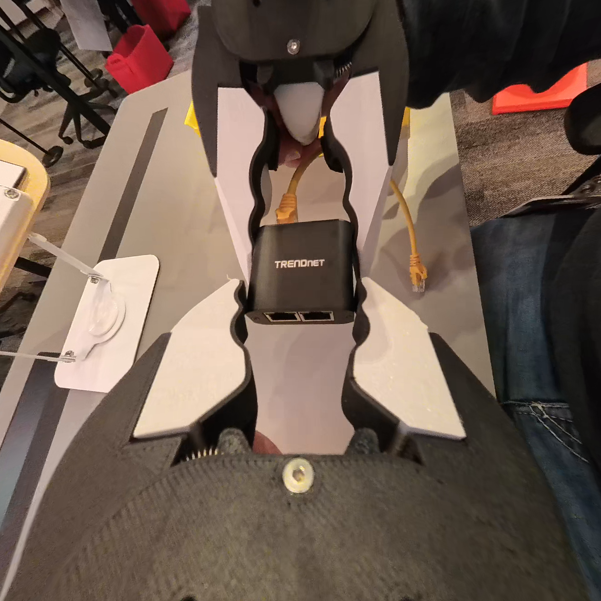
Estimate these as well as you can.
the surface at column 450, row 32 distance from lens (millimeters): 171
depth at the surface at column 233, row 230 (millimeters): 141
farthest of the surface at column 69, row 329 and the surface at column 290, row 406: surface at column 69, row 329
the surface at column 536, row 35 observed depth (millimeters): 183
